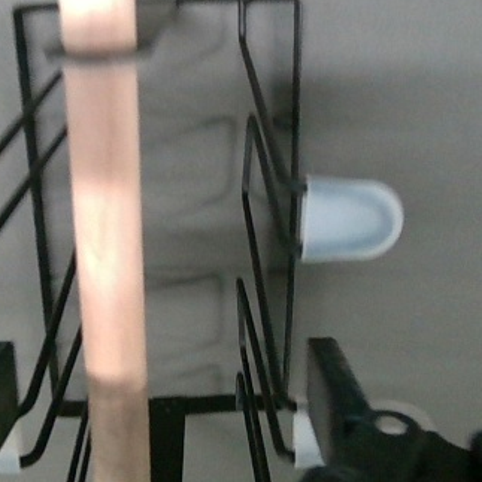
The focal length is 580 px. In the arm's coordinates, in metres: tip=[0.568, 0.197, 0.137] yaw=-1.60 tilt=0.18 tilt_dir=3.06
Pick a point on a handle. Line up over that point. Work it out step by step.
Handle: at (103, 206)
Where the gripper would land: (163, 384)
Gap right in the image ~ -0.007 m
Gap up in the image ~ 0.066 m
Image right, in the arm's axes = (cos(yaw), sin(yaw)) = (cos(-1.60), sin(-1.60)) = (-0.029, -1.000)
Image up, in the arm's axes = (-sin(yaw), cos(yaw)) = (1.000, -0.029)
Move = gap right * image right + gap up * image up = -0.007 * (-0.029, -1.000) + 0.066 * (1.000, -0.029) = (0.066, 0.005) m
Target = tip + move = (0.568, 0.197) + (0.066, 0.005) = (0.634, 0.202) m
Distance to move = sqrt(0.066**2 + 0.005**2) = 0.066 m
Lined up before moving (within 0.02 m)? 0.066 >= 0.02, so no
